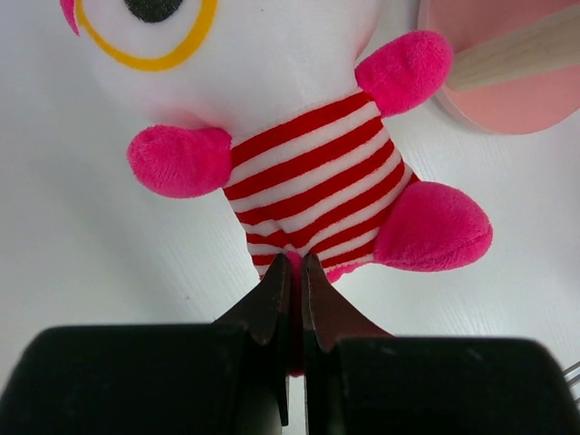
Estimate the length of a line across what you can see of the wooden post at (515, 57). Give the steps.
Physical size: about 2.8 cm
Endpoints: (510, 32), (520, 77)
Size in the image = sqrt((520 - 510)^2 + (77 - 32)^2) = 46 px
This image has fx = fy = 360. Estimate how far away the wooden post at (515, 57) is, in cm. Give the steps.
Distance = focal length * physical size / size in the image = 360 * 2.8 / 46 = 21.9 cm
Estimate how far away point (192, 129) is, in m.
0.129
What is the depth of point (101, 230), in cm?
29.2
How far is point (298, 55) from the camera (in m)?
0.117
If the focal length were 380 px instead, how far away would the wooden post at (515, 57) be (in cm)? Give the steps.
Distance = focal length * physical size / size in the image = 380 * 2.8 / 46 = 23.1 cm
